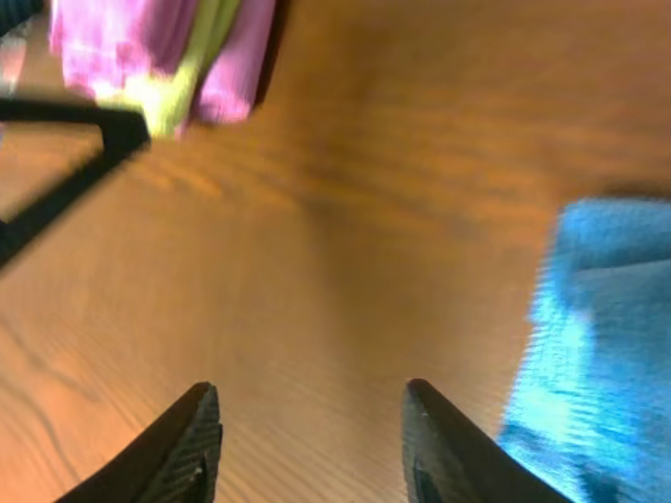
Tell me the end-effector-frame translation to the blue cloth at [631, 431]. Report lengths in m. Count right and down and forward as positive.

(+0.094, +0.030, +0.025)

